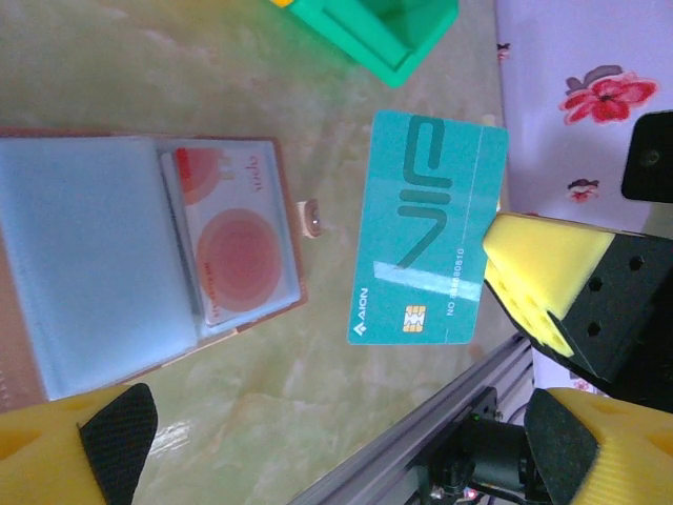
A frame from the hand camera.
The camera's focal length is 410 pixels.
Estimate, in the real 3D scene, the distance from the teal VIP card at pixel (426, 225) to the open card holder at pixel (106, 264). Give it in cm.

12.5 centimeters

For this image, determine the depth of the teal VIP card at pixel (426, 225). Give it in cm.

The camera is 15.1 centimeters from the teal VIP card at pixel (426, 225).

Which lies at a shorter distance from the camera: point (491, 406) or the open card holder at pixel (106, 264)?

The open card holder at pixel (106, 264) is the nearer one.

